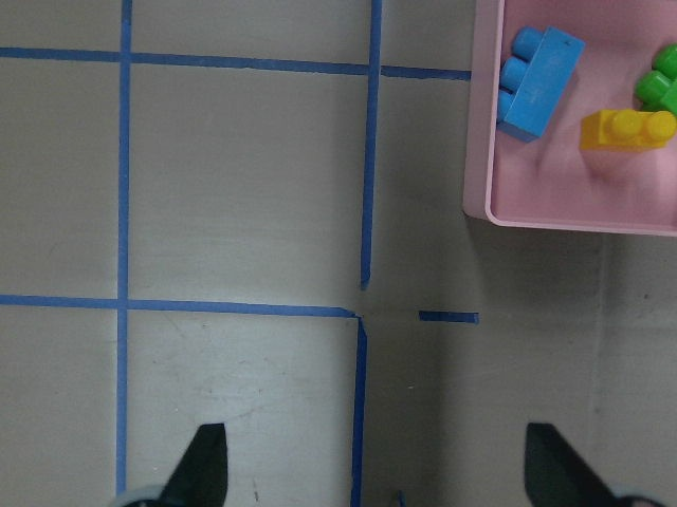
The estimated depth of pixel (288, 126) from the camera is 0.481 m.
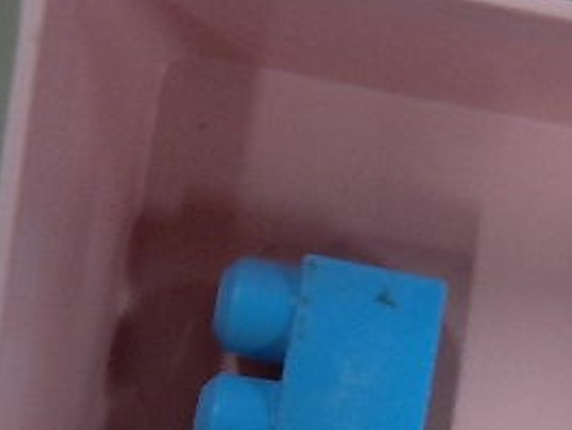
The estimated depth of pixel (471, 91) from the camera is 0.269 m.
